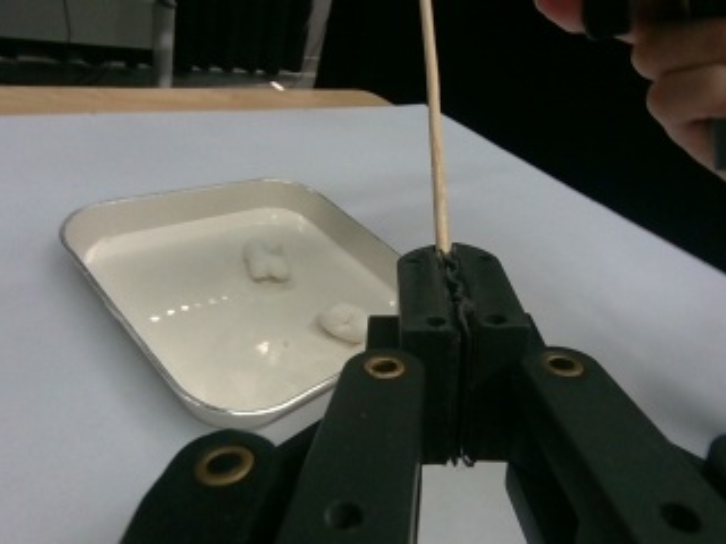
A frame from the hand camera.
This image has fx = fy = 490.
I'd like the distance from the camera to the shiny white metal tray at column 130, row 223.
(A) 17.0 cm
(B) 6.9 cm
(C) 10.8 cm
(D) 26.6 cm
D
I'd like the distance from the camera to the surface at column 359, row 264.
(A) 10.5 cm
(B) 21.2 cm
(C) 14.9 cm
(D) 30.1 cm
D
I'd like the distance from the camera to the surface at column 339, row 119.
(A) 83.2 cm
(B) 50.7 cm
B
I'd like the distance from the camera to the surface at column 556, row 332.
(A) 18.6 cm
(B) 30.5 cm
B
